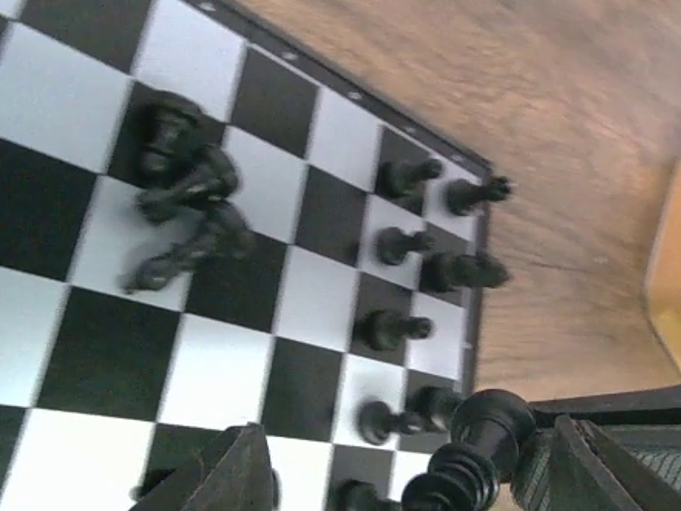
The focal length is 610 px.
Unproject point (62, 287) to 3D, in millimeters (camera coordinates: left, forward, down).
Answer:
(72, 166, 8)

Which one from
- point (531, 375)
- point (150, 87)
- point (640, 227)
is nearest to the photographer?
point (150, 87)

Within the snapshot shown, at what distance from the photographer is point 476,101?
0.32m

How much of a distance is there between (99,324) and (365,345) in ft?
0.31

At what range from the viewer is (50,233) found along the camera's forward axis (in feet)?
0.54

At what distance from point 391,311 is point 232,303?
2.56 inches

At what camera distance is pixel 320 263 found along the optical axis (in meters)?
0.22

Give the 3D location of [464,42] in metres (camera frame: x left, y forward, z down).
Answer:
(-0.067, 0.321, -0.116)

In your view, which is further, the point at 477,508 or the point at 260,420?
the point at 260,420

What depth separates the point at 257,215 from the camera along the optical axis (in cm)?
20.6

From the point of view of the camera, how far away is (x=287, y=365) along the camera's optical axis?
0.679 ft

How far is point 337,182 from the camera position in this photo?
230 mm

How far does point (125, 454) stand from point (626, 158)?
40.1cm

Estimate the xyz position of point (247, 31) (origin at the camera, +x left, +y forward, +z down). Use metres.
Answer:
(0.032, 0.213, -0.078)

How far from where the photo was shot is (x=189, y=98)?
0.20 m

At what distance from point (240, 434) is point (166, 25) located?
0.15m

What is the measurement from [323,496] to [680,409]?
0.418ft

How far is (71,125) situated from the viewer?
0.565 feet

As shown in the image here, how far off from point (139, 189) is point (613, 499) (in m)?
0.15

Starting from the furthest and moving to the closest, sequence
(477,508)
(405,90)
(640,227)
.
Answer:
(640,227) > (405,90) > (477,508)

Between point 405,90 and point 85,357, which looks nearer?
point 85,357

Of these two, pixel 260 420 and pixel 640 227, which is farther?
pixel 640 227

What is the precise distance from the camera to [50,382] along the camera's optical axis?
6.37 inches
